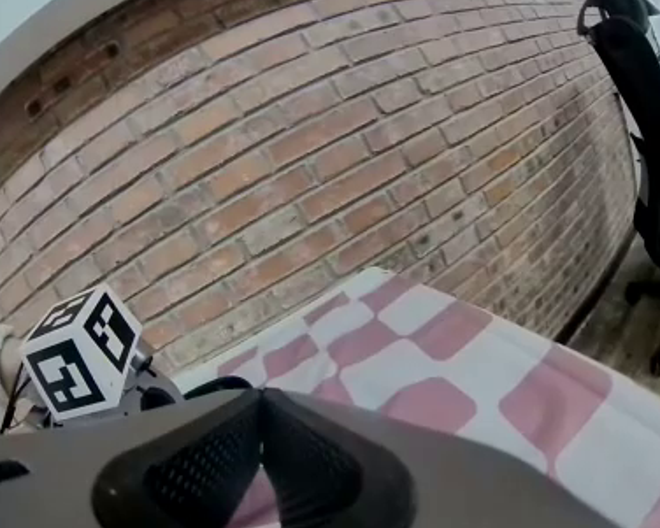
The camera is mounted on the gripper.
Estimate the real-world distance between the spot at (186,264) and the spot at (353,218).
Best guess: 32.3 cm.

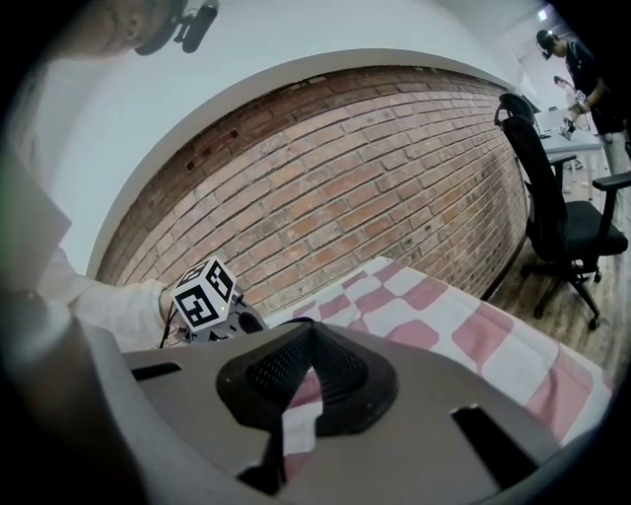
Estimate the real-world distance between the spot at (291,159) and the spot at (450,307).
Best guess: 54.1 cm.

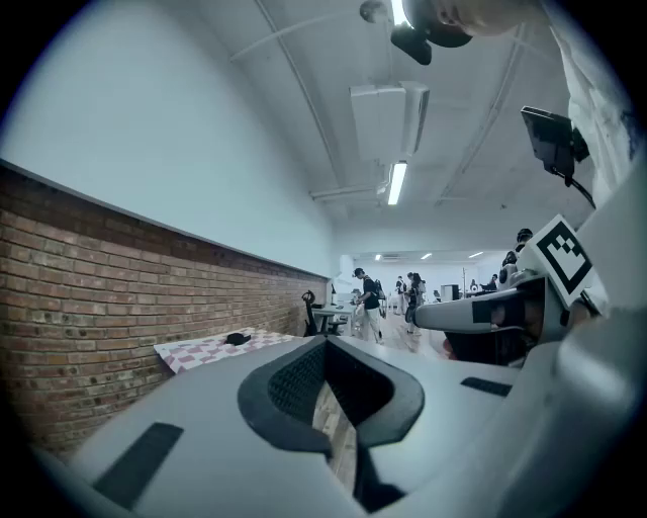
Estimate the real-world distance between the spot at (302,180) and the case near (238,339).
Best guess: 227.9 cm.

